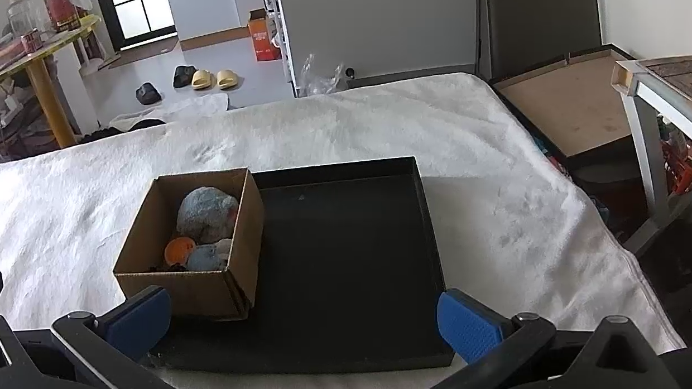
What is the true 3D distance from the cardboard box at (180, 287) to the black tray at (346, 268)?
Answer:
Approximately 7.8 in.
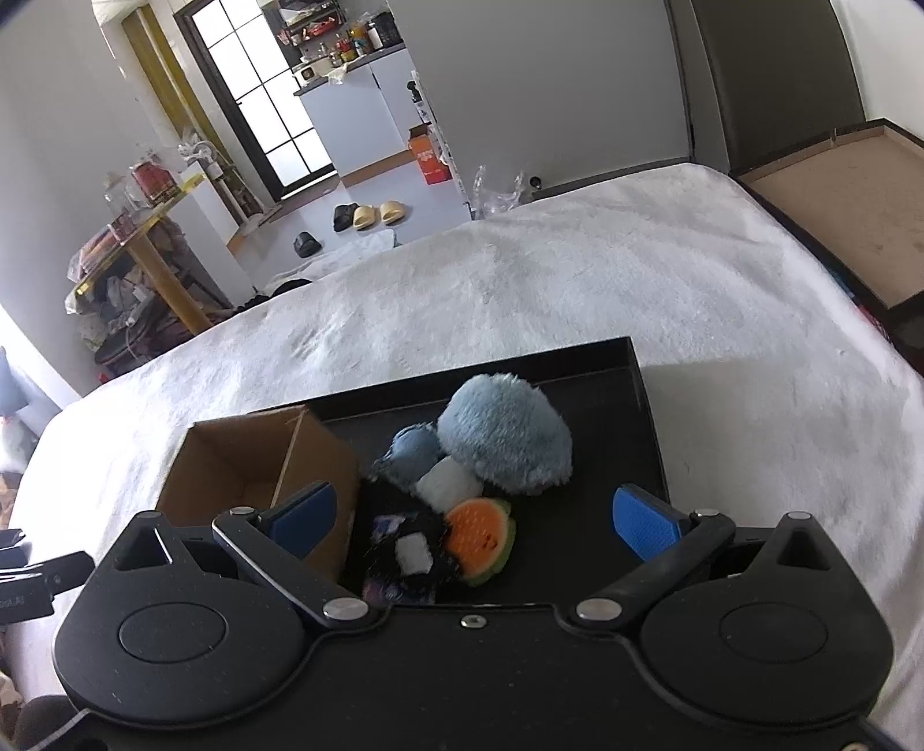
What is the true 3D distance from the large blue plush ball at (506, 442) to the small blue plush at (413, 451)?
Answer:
Approximately 3.9 in.
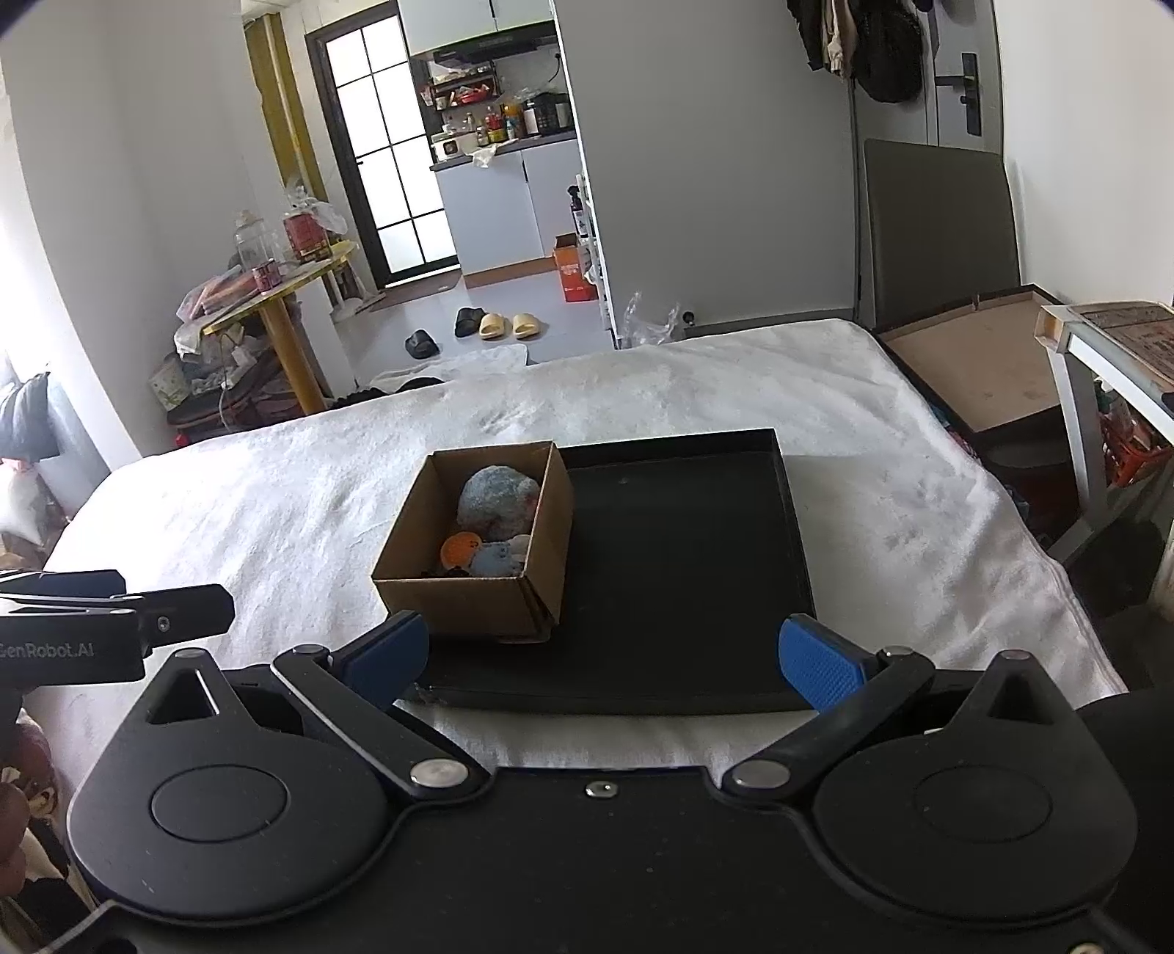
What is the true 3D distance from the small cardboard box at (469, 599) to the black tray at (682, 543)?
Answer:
Approximately 8.3 in.
